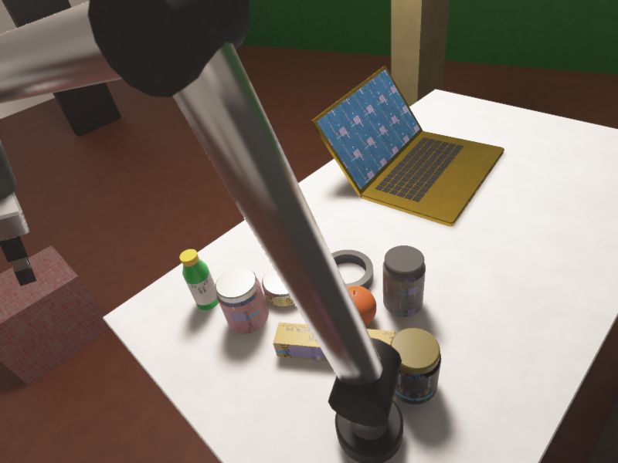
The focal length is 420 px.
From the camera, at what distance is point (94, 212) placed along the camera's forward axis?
8.550ft

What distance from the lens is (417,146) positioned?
1104 millimetres

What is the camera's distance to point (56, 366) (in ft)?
5.802

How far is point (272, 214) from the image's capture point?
12.96 inches

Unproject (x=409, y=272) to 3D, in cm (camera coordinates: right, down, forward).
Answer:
(15.6, 6.4, 64.8)

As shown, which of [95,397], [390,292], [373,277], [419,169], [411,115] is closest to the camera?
[390,292]

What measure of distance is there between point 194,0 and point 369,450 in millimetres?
528

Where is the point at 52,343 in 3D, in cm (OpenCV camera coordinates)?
(-104.8, 46.0, 171.1)

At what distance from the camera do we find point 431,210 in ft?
2.970

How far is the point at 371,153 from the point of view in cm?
102.4

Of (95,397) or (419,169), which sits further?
(95,397)

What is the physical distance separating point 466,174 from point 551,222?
0.217m

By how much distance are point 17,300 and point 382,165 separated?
1.483 meters

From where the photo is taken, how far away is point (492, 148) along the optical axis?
1053 millimetres

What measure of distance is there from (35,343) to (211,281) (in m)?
1.320

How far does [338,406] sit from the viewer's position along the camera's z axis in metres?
0.481

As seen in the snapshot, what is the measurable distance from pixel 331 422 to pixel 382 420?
15.8 centimetres

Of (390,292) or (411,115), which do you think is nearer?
(390,292)

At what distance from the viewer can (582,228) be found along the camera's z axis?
825mm

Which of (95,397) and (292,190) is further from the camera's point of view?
(95,397)

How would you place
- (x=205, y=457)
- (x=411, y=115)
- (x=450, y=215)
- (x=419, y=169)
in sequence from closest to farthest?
(x=450, y=215)
(x=419, y=169)
(x=411, y=115)
(x=205, y=457)

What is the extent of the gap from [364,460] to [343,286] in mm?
287

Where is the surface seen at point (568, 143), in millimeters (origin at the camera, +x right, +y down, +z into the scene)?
(651, -222, 1050)
